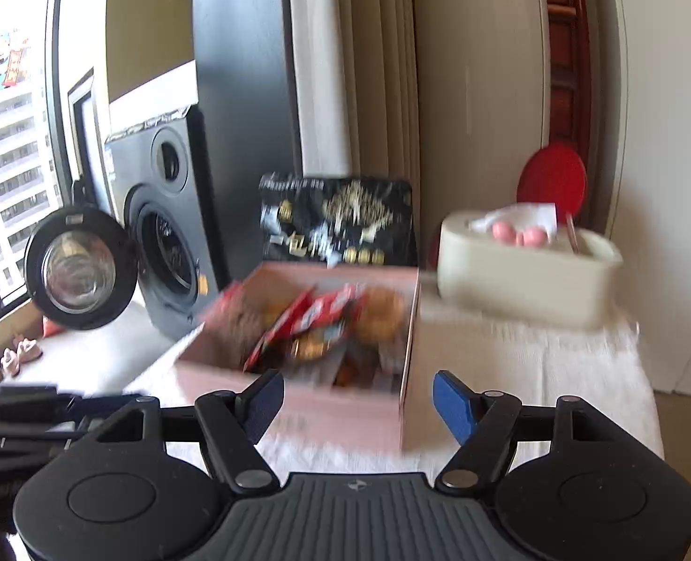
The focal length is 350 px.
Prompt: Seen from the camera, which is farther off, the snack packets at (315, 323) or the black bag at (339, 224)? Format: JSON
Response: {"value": "black bag"}

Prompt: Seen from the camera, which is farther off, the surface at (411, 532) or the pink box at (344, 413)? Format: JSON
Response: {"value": "pink box at (344, 413)"}

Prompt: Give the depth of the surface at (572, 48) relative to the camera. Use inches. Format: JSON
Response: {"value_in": 30.0}

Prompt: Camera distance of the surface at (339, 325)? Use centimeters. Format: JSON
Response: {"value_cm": 29.6}

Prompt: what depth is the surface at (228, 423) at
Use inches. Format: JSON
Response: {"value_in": 3.0}

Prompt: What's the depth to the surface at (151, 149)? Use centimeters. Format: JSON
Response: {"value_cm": 82.5}

